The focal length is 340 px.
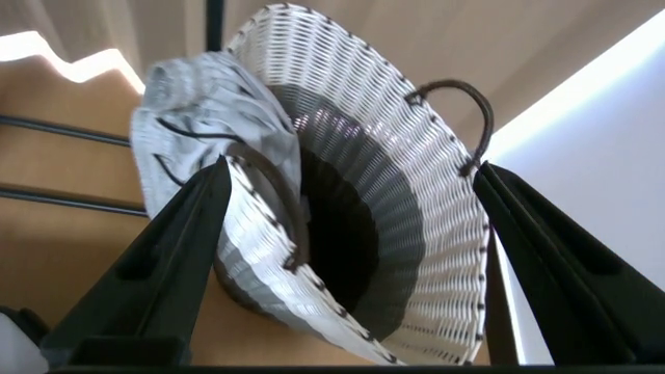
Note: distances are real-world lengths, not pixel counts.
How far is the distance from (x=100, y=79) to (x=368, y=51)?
655 mm

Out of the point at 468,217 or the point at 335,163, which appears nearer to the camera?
the point at 468,217

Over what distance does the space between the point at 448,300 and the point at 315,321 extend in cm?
17.6

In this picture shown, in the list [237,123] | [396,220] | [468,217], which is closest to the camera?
[237,123]

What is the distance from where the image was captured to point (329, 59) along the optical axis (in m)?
0.570

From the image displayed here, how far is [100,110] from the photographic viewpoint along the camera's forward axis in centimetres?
76.5

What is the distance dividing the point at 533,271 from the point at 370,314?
47.9 centimetres

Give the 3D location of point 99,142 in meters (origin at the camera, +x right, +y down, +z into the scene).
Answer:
(-0.519, -0.104, 0.745)

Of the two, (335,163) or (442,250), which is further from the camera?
(335,163)

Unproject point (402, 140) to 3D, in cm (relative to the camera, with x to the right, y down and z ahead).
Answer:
(11.8, -8.3, 58.0)

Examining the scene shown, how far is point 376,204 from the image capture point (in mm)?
715

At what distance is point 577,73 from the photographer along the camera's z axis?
2.522ft

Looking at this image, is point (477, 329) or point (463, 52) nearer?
point (477, 329)

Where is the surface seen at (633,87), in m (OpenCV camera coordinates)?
(0.600, -0.205, 0.678)

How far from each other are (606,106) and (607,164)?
0.124m

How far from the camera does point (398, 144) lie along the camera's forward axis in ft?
1.938

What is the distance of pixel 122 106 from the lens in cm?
78.4

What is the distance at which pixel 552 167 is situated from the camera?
82.5 centimetres

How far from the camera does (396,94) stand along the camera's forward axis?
0.546 meters

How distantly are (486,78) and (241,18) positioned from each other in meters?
0.602

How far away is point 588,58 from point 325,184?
637 mm

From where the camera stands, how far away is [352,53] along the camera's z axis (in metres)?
0.547

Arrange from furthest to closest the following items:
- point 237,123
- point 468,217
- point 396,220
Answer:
1. point 396,220
2. point 468,217
3. point 237,123
